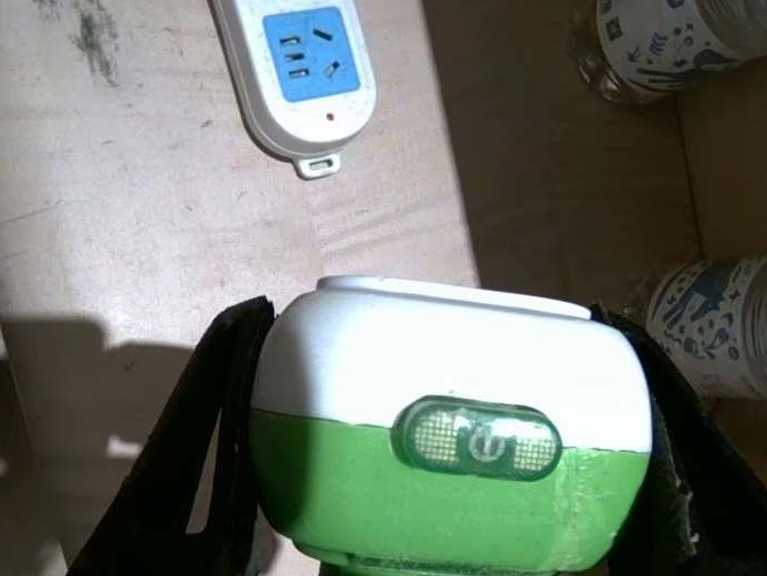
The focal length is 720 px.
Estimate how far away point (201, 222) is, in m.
0.293
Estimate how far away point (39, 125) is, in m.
0.269
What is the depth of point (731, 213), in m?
0.383
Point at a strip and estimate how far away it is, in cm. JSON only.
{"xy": [297, 49], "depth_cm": 28.1}
